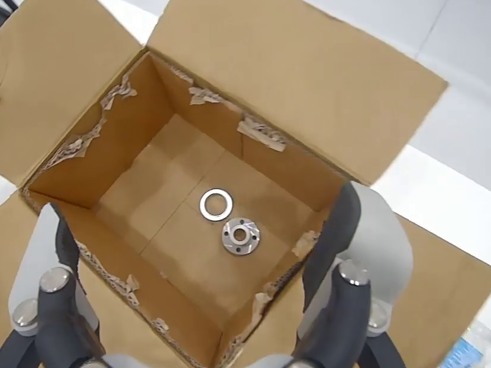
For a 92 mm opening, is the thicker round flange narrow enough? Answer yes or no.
yes

